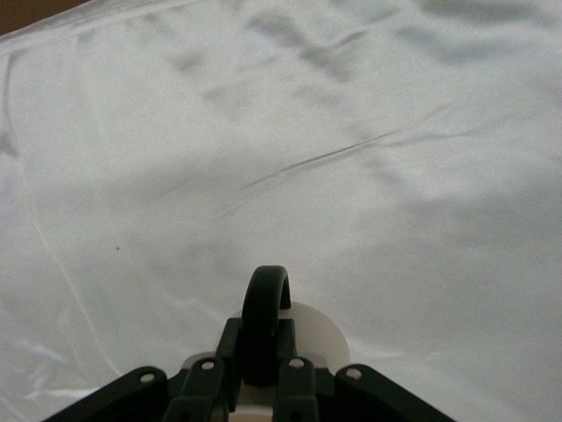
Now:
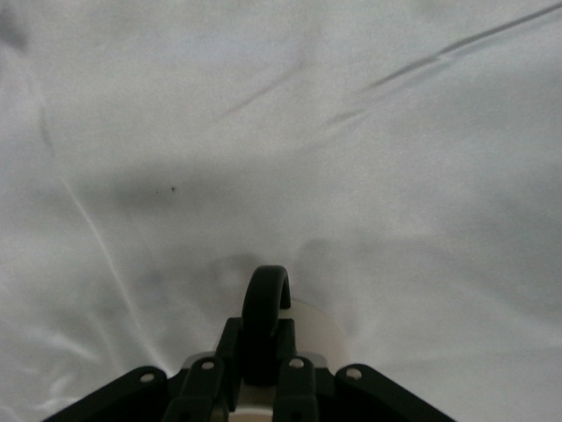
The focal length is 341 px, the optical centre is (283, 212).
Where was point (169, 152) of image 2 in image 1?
[113, 224]
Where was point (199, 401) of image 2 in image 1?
on the gripper
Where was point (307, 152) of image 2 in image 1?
[202, 227]
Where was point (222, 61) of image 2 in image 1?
[145, 168]
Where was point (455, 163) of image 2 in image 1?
[296, 237]
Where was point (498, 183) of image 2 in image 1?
[324, 250]
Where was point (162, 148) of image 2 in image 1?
[109, 221]
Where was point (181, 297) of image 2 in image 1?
[125, 319]
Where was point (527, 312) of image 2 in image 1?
[352, 333]
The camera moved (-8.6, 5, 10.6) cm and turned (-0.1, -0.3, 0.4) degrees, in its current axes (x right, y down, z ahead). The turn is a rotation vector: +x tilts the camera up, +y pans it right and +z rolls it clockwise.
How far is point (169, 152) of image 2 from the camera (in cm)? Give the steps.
In image 1: (113, 224)
Lens distortion: small
Without the rotation = (113, 224) rotated by (0.1, 0.3, -0.4) degrees = (115, 225)
Disparity in y = 225 - 152 = 73 px
Pixels from centre = 225 - 212 = 13 px
Depth = (focal length * move down - pixels from centre * move ahead) / disparity = (341 * 5 - 13 * 10.6) / 73 = (1705 - 137.8) / 73 = 1567.2 / 73 = 21.5 cm
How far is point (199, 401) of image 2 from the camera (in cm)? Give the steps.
In image 1: it moves with the camera, so can't triangulate
Depth by eye ≈ 9.1 cm
